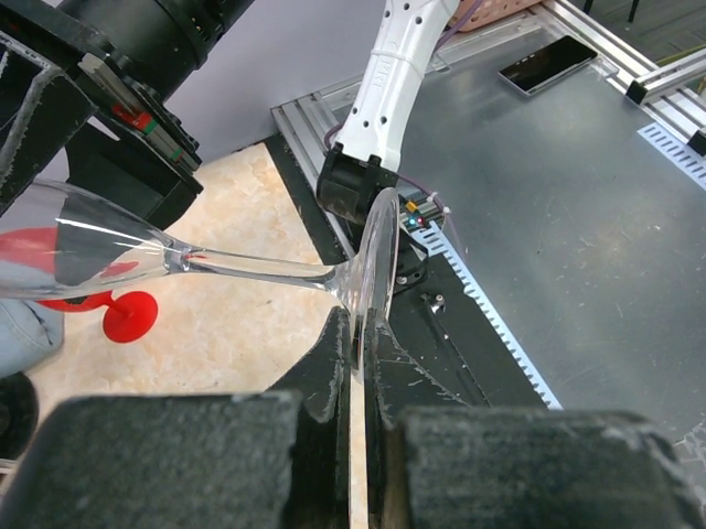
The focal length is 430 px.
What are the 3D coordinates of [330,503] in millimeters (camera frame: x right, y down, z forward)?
(-4, 33, 60)

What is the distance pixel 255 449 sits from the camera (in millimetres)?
32

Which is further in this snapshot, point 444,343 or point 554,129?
point 554,129

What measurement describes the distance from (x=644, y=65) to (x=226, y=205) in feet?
2.326

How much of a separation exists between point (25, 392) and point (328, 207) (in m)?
0.431

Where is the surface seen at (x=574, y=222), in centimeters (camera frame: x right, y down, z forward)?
(28.5, -5.7, 56.7)

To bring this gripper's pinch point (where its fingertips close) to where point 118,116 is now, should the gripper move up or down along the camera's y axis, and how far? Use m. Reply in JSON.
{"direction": "up", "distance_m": 0.083}

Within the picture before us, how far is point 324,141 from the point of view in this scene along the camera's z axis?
69.2 centimetres

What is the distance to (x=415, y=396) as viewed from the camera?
77mm

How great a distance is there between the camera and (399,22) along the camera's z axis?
0.427m

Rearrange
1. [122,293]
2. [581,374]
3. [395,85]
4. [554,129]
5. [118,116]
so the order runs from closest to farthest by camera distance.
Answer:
1. [118,116]
2. [395,85]
3. [581,374]
4. [122,293]
5. [554,129]

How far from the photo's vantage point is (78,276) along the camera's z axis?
160mm

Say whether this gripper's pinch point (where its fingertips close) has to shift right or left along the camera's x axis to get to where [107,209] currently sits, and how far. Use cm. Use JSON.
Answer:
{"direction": "left", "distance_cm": 10.0}

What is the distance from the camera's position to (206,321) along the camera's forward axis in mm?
558

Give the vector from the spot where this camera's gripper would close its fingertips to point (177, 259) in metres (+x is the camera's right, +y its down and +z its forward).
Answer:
(-0.069, -0.021, 0.012)

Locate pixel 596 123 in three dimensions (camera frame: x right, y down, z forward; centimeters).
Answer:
(36.0, -21.4, 64.6)

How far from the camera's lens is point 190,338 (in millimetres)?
547

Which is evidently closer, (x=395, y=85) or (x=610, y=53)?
(x=395, y=85)

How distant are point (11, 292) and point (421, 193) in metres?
0.520

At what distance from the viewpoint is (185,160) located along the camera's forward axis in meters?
0.219

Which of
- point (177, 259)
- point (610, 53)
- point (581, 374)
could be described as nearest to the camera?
point (177, 259)

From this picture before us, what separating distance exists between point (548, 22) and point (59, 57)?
2.772ft

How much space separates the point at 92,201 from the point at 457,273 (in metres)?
0.447

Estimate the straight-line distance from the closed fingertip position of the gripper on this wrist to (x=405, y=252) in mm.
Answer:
414

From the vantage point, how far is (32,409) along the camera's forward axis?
51.1cm

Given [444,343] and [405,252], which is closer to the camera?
[444,343]

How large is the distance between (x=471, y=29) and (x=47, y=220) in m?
0.815
